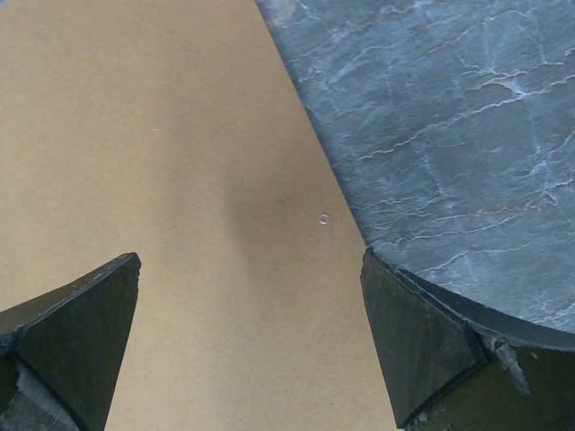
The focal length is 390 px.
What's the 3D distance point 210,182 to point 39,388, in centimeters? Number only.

13.4

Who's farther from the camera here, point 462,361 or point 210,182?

point 210,182

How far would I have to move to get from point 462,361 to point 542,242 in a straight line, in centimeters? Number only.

11.8

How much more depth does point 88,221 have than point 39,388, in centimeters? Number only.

13.7

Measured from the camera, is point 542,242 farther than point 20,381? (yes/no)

Yes

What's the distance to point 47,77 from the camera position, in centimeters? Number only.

21.3

